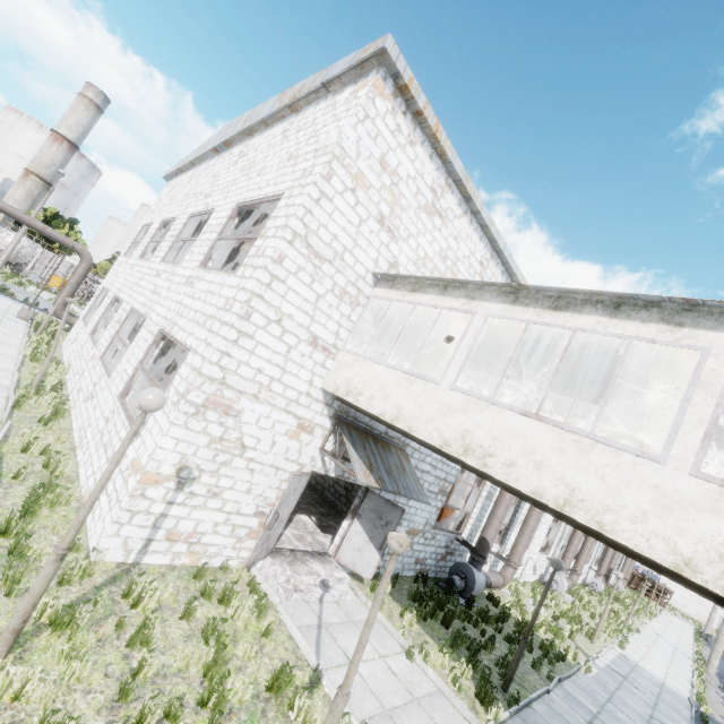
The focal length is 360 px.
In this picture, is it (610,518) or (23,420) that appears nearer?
(610,518)

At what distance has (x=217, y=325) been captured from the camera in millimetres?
7188

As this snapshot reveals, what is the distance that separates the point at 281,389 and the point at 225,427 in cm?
135

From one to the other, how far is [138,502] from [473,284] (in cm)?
739

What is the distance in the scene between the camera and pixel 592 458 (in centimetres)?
457

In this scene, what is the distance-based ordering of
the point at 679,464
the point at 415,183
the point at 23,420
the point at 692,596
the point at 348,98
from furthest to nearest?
the point at 692,596, the point at 23,420, the point at 415,183, the point at 348,98, the point at 679,464

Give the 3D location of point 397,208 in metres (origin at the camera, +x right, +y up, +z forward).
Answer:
(0.86, 3.70, 8.74)

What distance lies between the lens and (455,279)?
7.00 meters

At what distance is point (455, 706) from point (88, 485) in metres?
9.03

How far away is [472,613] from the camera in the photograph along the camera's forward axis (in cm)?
1280

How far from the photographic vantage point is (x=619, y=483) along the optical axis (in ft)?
14.1

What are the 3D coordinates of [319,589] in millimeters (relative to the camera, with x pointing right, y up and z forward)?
(-1024, -5500, 8734)

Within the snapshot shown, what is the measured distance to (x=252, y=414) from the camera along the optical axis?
24.8 feet

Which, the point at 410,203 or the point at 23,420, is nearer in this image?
the point at 410,203

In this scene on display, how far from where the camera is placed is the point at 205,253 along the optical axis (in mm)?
9953

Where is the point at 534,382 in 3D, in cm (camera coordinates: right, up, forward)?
(428, -52, 898)

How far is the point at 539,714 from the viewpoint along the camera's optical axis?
346 inches

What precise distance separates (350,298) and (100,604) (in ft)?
22.9

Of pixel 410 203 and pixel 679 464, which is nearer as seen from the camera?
pixel 679 464

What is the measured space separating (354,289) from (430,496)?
8.19m

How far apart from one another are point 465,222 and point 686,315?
691 cm

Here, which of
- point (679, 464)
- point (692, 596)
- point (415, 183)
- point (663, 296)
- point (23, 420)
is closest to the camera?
point (679, 464)

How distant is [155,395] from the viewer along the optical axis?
450 centimetres
